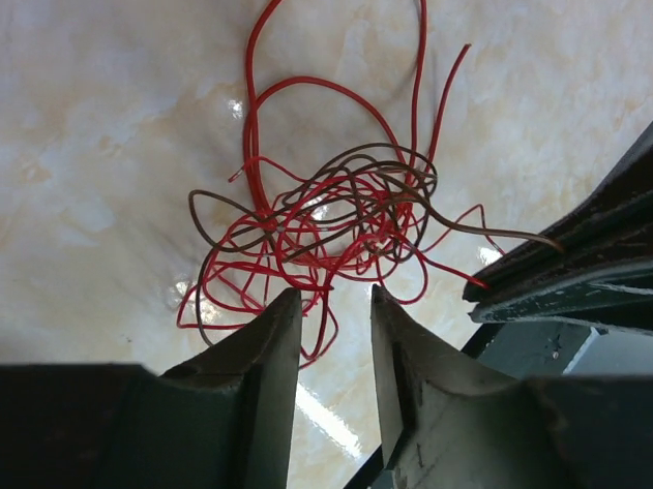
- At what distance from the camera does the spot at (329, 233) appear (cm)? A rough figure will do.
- 23 cm
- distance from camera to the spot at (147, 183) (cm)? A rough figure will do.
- 18 cm
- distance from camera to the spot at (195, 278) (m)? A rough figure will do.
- 0.20 m
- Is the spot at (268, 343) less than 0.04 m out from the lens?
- no
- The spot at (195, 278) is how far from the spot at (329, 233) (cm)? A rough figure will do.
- 8 cm
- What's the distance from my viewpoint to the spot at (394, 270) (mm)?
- 267 mm
